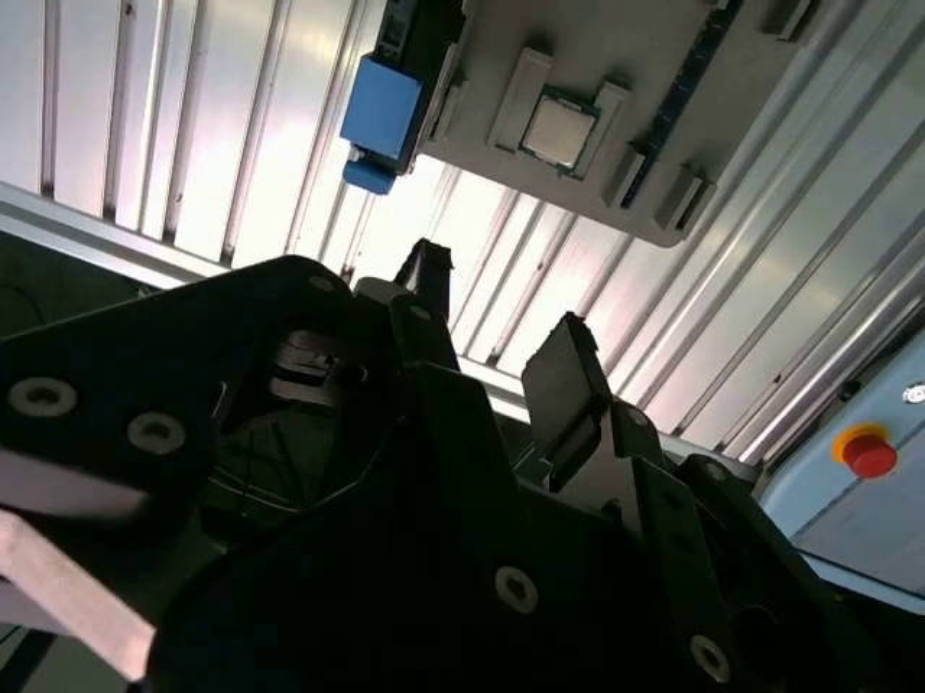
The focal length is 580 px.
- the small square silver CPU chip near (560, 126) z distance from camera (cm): 32.0
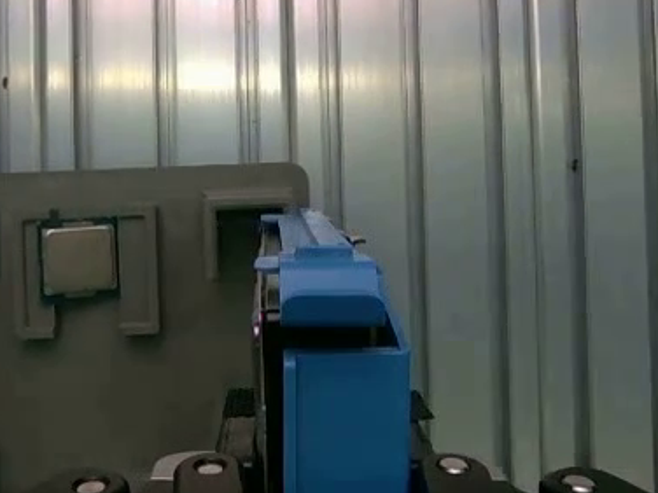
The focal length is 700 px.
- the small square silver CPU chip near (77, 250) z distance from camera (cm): 31.6
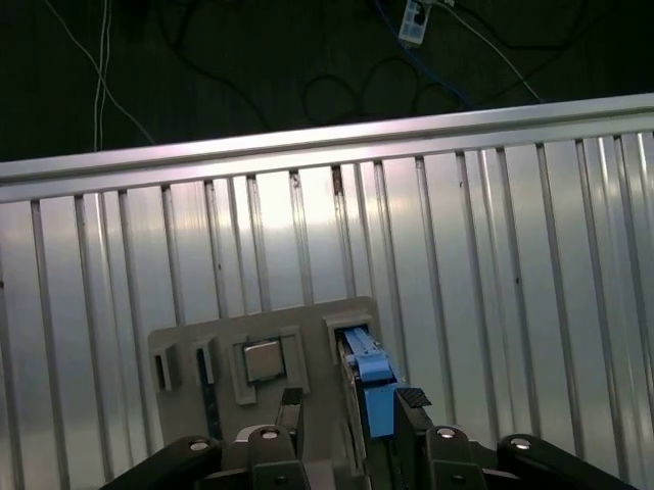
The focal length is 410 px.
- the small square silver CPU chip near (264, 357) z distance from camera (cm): 35.7
